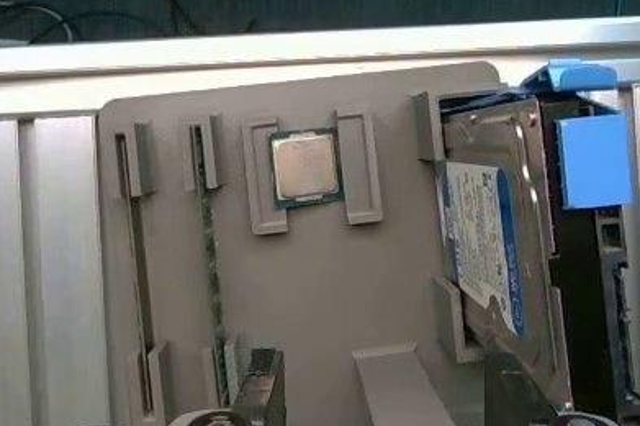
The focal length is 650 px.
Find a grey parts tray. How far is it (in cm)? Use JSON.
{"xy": [329, 280], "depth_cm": 33.2}
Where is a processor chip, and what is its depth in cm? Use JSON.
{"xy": [303, 158], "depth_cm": 32.5}
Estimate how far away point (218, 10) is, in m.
1.183
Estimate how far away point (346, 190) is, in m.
0.327
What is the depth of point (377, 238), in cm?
33.4
